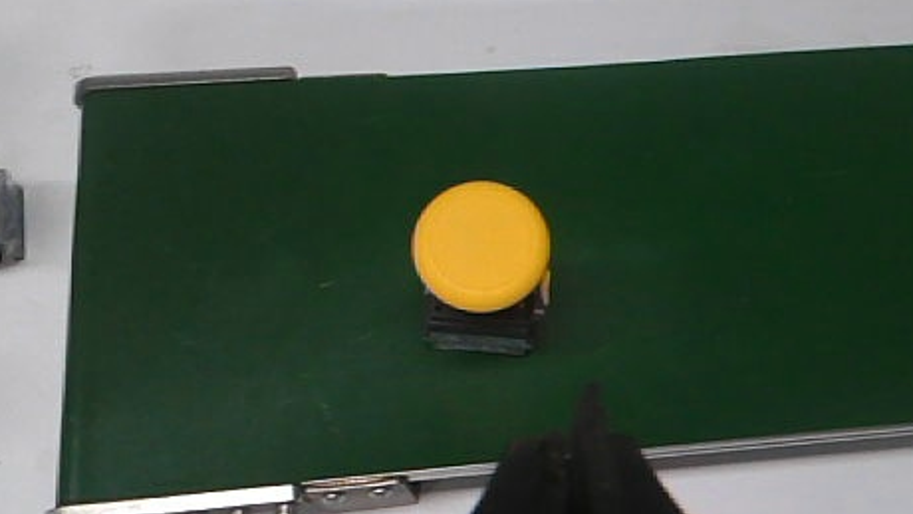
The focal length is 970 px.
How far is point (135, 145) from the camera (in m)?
0.351
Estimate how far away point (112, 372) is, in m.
0.327
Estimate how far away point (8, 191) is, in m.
0.400
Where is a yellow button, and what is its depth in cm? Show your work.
Pixel: (479, 239)
Endpoints: (413, 247), (548, 247)
Size in the image = 548 − 413 = 135 px
True size ≈ 4.0 cm
Depth = focal length × true size / size in the image = 970 × 4.0 / 135 = 28.7 cm
